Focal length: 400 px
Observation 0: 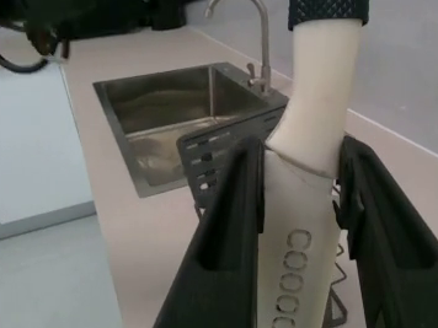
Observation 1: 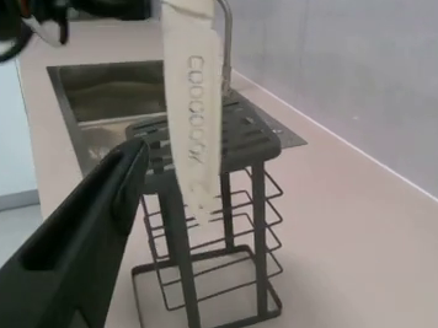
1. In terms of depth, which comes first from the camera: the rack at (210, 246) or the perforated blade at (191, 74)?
perforated blade
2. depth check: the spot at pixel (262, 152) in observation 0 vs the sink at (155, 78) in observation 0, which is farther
sink at (155, 78) in observation 0
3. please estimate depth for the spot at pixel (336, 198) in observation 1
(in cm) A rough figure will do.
58
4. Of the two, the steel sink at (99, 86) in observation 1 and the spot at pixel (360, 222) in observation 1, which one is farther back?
steel sink at (99, 86) in observation 1
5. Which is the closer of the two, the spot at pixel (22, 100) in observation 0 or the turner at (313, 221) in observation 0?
turner at (313, 221) in observation 0
